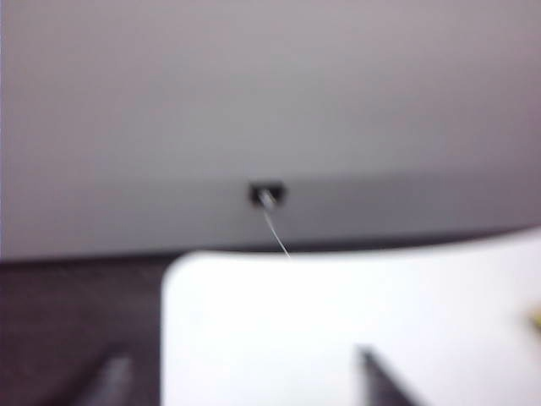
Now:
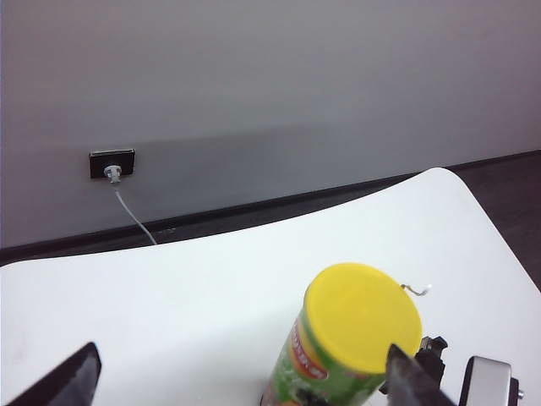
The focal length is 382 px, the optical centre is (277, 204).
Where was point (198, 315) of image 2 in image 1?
[327, 321]
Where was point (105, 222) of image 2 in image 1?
[254, 240]
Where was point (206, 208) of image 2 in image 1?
[340, 238]
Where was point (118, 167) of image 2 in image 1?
[271, 196]
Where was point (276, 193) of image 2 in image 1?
[411, 231]
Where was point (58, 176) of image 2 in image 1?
[226, 198]
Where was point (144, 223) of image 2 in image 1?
[284, 245]
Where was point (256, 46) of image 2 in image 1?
[401, 95]
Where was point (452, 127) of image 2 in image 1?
out of view
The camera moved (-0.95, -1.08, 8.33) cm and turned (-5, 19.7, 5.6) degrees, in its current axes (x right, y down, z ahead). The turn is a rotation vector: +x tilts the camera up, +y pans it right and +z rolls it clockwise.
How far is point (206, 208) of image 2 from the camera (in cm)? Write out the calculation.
Match in image 1: (340, 238)
Lens distortion: small
Without the rotation = (340, 238) rotated by (5, -19.7, -5.6) degrees = (209, 205)
Parallax in x = 209 - 206 = 3 px, too small to triangulate
Depth by eye: about 112.7 cm
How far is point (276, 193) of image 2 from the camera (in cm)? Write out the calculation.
Match in image 1: (411, 231)
Lens distortion: small
Without the rotation = (411, 231) rotated by (5, -19.7, -5.6) degrees = (275, 191)
Parallax in y = 191 - 193 = -2 px, too small to triangulate
Depth by eye: about 124.0 cm
